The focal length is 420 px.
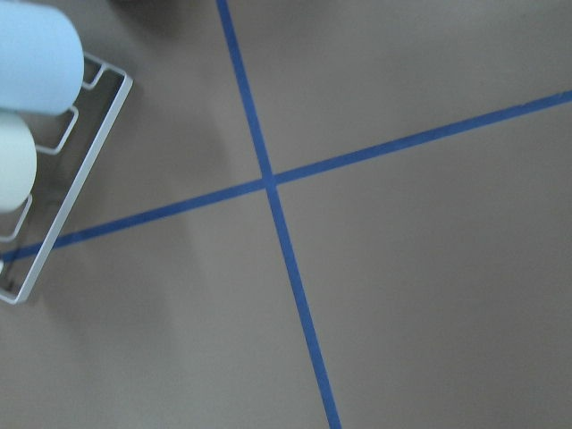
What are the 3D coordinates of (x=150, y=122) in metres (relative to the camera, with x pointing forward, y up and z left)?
(0.388, 0.088, 0.127)

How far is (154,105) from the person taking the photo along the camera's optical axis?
389mm

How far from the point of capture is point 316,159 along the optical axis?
377mm

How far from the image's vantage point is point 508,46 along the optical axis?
0.373m

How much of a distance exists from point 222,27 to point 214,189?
0.152 metres

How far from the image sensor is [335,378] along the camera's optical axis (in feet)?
1.197

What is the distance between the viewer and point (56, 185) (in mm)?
387

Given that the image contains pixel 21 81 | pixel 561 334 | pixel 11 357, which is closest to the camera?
pixel 21 81

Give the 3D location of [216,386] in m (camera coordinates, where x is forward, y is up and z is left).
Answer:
(0.370, -0.151, 0.062)

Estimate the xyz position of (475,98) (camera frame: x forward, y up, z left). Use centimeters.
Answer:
(37.2, 10.6, -17.0)

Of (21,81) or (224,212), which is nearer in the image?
(21,81)

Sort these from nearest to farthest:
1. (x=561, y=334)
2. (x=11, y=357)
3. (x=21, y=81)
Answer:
(x=21, y=81) < (x=561, y=334) < (x=11, y=357)

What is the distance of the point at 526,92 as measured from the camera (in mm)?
369

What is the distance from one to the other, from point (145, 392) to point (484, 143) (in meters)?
0.377

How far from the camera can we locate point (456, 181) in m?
0.369

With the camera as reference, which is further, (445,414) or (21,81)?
(445,414)

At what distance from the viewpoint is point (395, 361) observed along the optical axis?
363mm

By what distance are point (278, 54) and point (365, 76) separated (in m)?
0.083

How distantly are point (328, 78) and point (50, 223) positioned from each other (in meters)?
0.290

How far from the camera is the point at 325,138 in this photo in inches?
14.88

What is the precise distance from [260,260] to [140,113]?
0.583ft

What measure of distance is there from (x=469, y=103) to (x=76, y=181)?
0.364m
